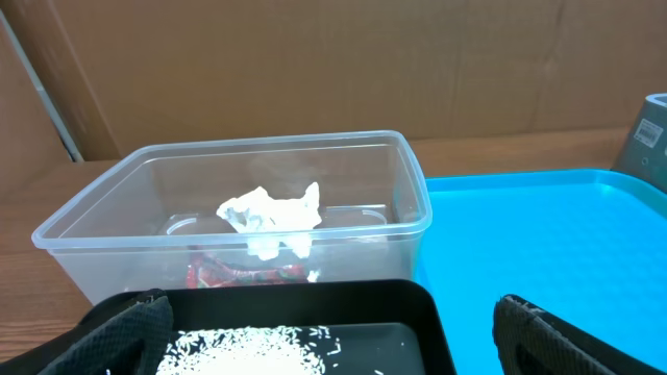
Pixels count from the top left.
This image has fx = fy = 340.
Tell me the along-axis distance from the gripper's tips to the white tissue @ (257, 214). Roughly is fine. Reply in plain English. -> The white tissue @ (257, 214): 0.23 metres.
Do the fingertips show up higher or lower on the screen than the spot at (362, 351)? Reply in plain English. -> In the shot, the fingertips appear higher than the spot at (362, 351).
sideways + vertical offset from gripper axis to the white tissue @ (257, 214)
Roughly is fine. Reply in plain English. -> The gripper should go 0.08 metres to the left and 0.10 metres down.
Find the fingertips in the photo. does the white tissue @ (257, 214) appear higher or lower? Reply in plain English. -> In the photo, the white tissue @ (257, 214) appears higher than the fingertips.
